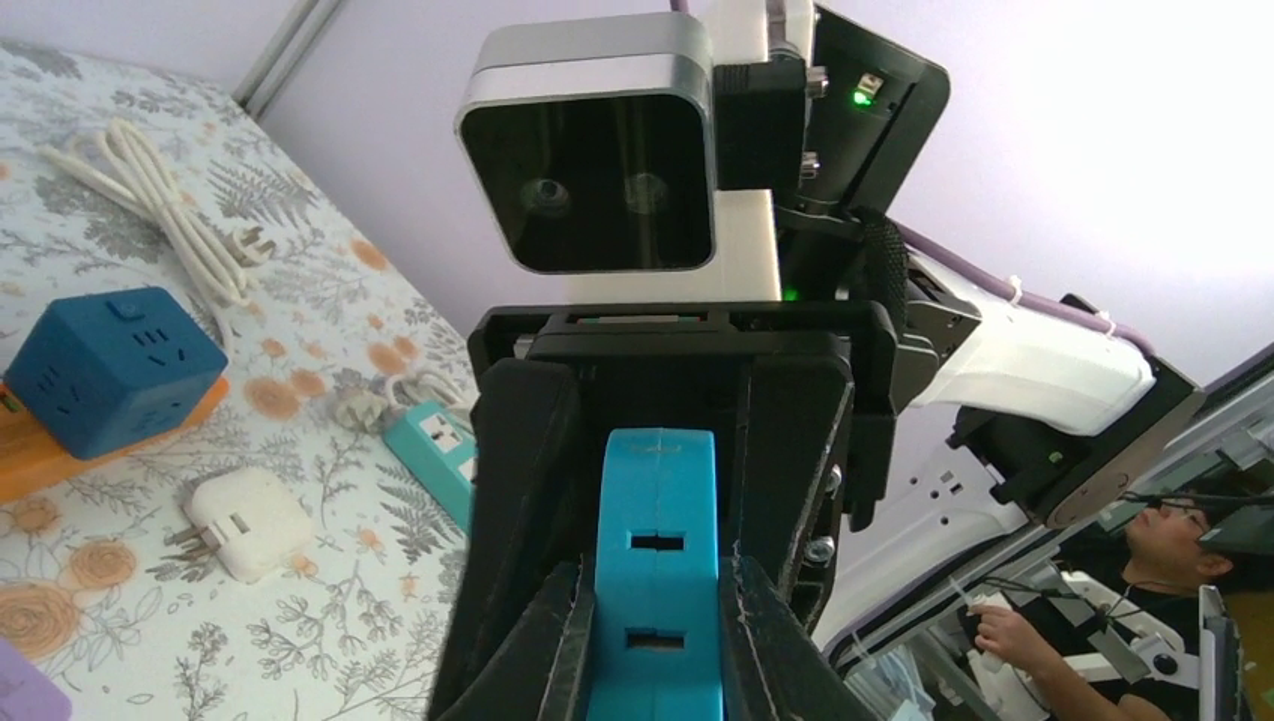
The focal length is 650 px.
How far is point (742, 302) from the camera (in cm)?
15.7
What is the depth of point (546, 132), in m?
0.10
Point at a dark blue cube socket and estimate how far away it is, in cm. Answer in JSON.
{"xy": [117, 367], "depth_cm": 30.5}
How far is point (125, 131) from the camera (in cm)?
50.7
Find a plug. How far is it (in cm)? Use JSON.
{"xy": [250, 521], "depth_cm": 38.9}
